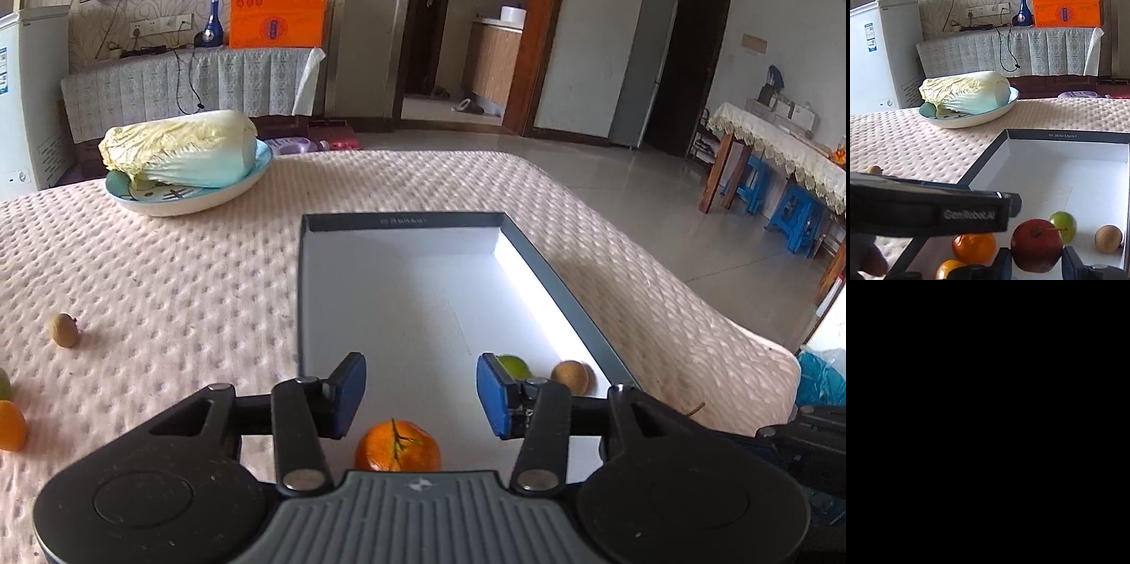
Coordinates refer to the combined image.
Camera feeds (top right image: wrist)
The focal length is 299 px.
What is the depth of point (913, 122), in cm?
58.0
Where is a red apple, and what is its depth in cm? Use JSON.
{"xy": [1037, 251], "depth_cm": 13.4}
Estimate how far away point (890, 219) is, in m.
0.11
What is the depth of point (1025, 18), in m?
1.79
